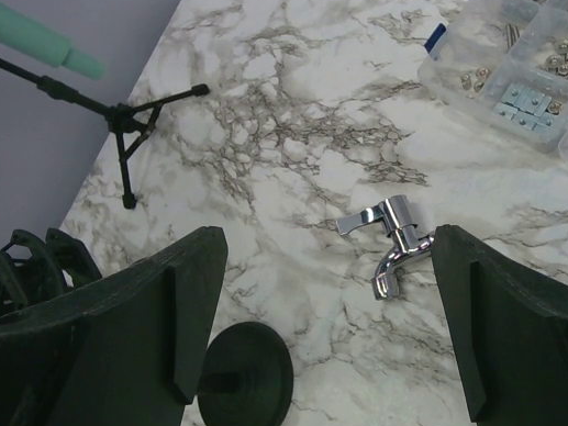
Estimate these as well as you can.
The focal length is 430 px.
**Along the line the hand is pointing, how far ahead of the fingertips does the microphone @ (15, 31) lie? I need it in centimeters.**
26.5 cm

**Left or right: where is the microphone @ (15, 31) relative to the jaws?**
left

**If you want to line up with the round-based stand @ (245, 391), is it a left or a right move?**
left

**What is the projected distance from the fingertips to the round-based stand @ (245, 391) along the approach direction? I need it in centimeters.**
2.4 cm

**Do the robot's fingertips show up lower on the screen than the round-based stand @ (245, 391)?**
no

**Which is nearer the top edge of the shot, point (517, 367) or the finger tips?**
the finger tips

